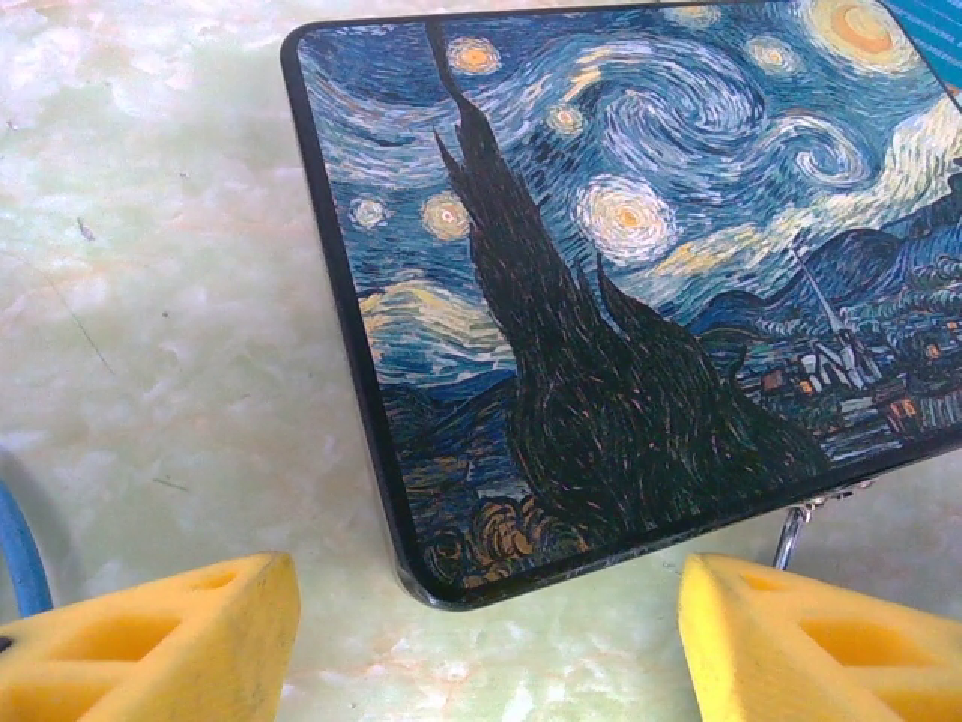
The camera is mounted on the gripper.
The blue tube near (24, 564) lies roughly 17 cm from the fingertips.
